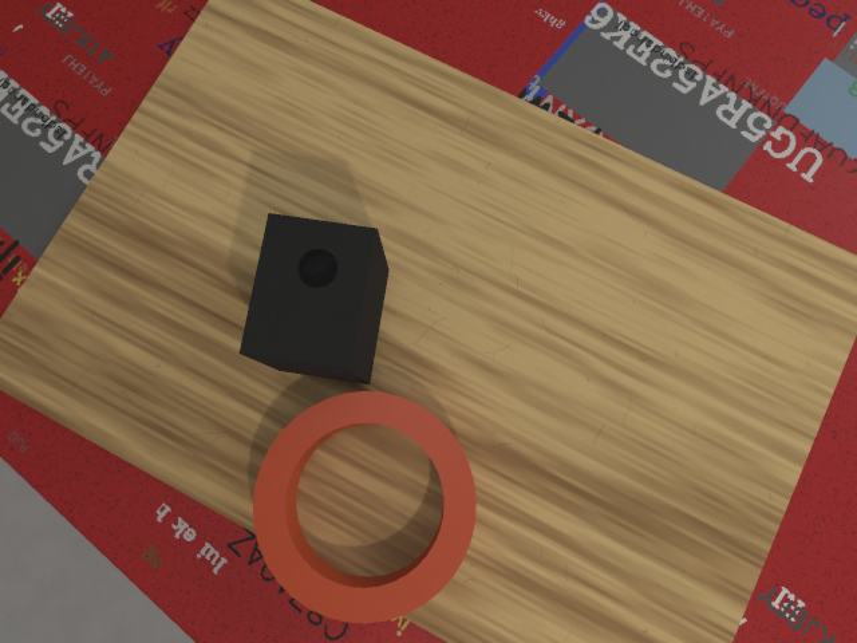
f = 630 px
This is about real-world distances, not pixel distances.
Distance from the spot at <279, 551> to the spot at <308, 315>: 4.6 in
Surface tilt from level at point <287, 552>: 1°
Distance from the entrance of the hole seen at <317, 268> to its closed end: 0.4 in
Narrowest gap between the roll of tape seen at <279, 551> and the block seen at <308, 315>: 0.2 in
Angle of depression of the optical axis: 79°
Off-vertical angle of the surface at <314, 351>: 90°
